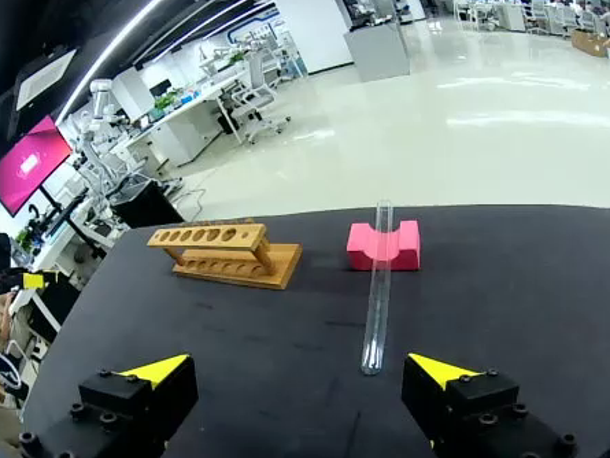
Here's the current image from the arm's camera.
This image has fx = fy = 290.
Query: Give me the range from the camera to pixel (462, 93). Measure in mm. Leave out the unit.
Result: 2356
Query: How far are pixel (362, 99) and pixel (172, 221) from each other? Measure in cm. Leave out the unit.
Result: 236.7
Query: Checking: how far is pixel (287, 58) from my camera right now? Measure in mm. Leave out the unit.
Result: 4623
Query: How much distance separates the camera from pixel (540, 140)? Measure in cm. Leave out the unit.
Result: 152.6
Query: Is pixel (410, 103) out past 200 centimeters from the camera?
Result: Yes.
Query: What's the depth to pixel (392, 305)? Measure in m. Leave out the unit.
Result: 0.290
